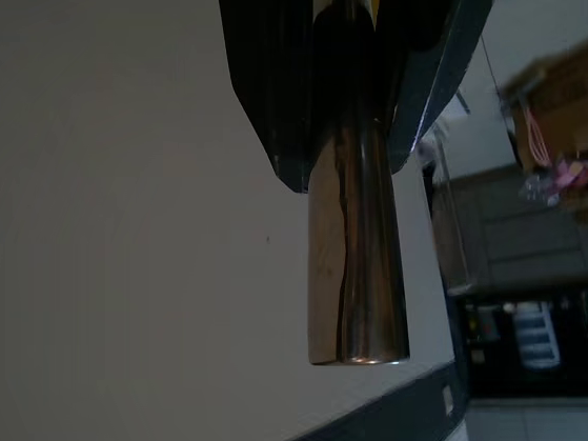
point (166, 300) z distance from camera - 41.8 cm
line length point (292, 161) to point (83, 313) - 33.0 cm
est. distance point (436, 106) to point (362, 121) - 1.3 cm
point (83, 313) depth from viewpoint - 34.6 cm
